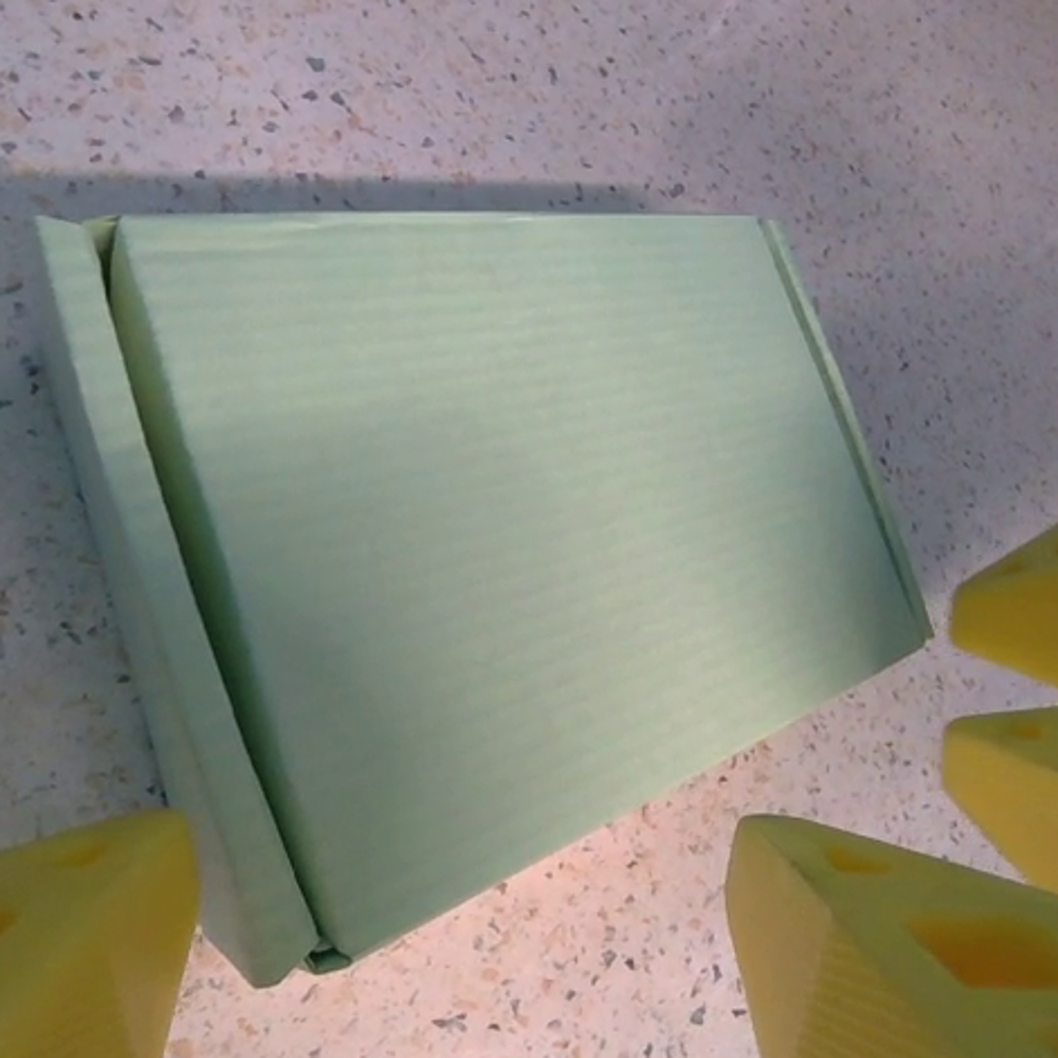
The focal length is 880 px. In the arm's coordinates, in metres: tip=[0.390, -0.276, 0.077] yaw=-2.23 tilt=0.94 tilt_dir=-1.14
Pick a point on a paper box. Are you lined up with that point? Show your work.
Paper box: pixel (472, 562)
Where the gripper would land if lowered vertically: (372, 855)
Gap right in the image: about 0.015 m
Gap up in the image: about 0.041 m
Image right, in the arm's axes = (cos(yaw), sin(yaw)) = (cos(-2.23), sin(-2.23)) = (-0.612, -0.790)
Image up, in the arm's axes = (-sin(yaw), cos(yaw)) = (0.790, -0.612)
Move = gap right * image right + gap up * image up = 0.015 * (-0.612, -0.790) + 0.041 * (0.790, -0.612) = (0.023, -0.037) m
New position = tip + move = (0.390, -0.276) + (0.023, -0.037) = (0.413, -0.313) m
Distance to move = sqrt(0.023^2 + (-0.037)^2) = 0.044 m
Lined up (within 0.02 m)? 0.044 >= 0.02, so no
